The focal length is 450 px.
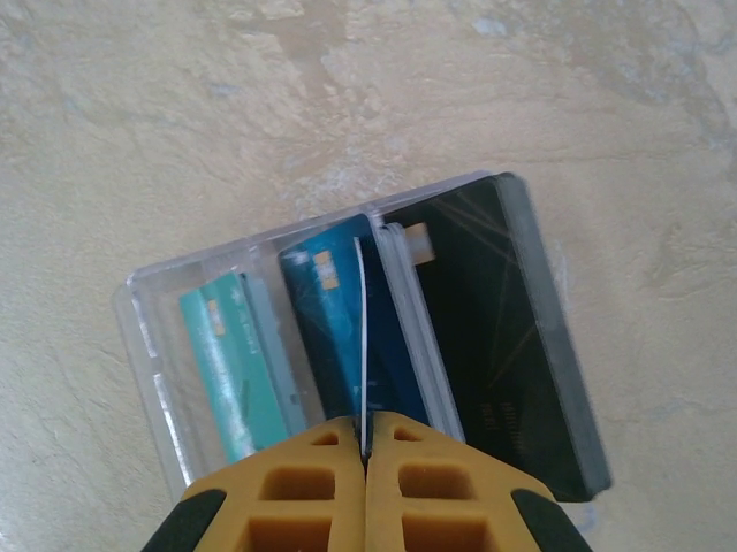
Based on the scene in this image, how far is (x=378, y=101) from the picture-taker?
184mm

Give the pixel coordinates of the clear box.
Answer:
(156,345)

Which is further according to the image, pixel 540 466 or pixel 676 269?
pixel 676 269

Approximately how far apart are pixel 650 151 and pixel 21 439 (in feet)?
0.920

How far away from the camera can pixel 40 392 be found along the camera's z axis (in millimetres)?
153

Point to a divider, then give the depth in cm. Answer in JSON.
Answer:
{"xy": [412, 311], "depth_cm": 11.4}

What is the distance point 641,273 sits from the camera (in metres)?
0.207

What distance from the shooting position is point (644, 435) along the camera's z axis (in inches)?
7.95

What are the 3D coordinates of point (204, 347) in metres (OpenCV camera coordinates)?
(-0.048, 0.022, 0.136)

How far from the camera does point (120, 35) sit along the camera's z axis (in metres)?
0.165

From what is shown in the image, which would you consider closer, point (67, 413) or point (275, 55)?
point (67, 413)

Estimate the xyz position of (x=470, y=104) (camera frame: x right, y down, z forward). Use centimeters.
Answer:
(4.5, -7.2, 19.3)

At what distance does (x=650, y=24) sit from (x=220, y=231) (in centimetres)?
22.2

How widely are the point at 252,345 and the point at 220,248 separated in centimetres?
6.0

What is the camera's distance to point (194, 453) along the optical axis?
0.160 m

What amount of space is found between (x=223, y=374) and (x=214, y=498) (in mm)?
73

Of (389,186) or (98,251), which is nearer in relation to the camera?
(98,251)

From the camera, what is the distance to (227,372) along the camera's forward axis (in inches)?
5.11

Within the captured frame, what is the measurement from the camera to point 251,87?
174mm
